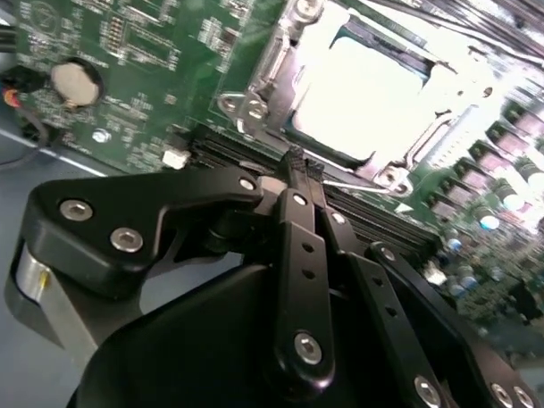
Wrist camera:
depth of the cpu cover at x=268, y=62
Answer in cm. Answer in JSON. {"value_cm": 14.3}
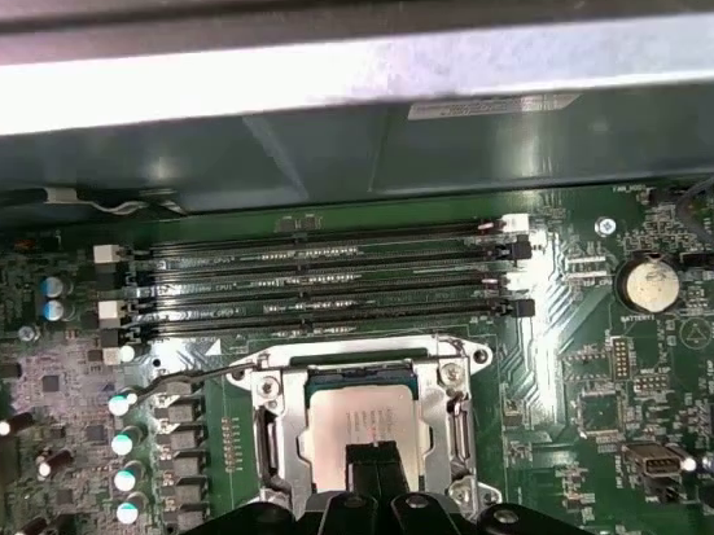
depth of pixel x=644, y=233
Answer in cm. Answer in JSON. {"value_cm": 20.2}
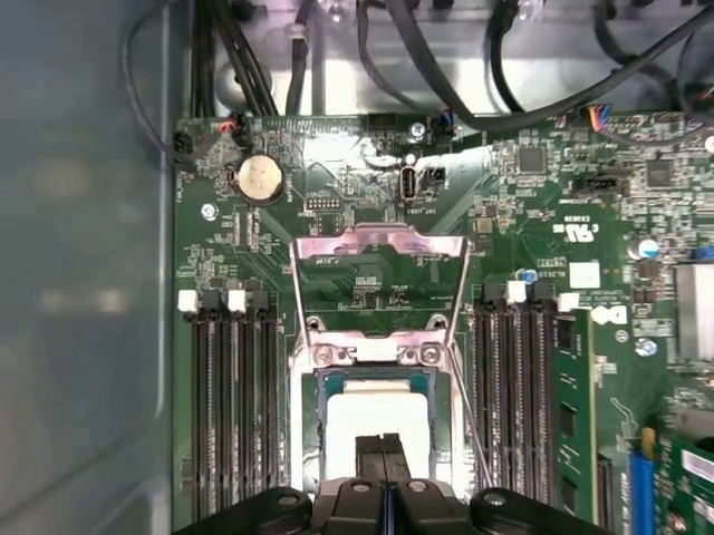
depth of pixel x=537, y=58
Answer in cm. Answer in JSON. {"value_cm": 21.6}
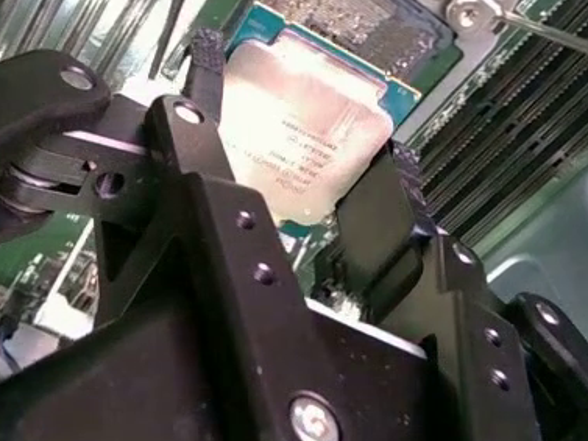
depth of the cpu at x=298, y=151
Answer in cm. Answer in JSON. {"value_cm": 14.8}
